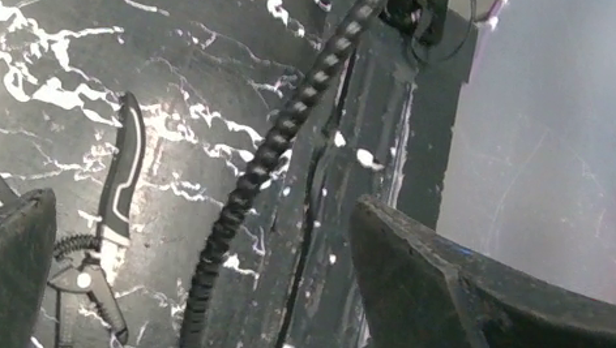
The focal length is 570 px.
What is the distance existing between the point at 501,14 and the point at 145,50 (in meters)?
0.39

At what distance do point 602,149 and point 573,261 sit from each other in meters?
0.14

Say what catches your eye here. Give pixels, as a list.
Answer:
- cable (273, 145)

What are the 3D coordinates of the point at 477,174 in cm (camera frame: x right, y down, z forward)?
(15.4, -0.1, 56.1)

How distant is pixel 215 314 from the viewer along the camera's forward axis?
0.40 m

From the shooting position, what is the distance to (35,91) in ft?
1.13

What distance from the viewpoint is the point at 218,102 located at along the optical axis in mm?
419

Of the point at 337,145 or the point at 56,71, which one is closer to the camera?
the point at 56,71

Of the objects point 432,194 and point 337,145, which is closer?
point 337,145

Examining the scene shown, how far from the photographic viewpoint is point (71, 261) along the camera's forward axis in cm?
34.1

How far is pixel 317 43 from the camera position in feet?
1.57

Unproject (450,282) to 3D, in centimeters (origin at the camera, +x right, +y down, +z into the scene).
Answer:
(2.2, 1.7, 9.5)

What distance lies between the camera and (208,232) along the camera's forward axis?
0.40 metres

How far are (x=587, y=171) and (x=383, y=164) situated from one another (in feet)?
0.91

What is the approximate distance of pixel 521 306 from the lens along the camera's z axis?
0.08m

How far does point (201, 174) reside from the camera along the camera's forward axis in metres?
0.41

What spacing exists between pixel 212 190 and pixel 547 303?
33.9cm

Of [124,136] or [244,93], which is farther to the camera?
[244,93]
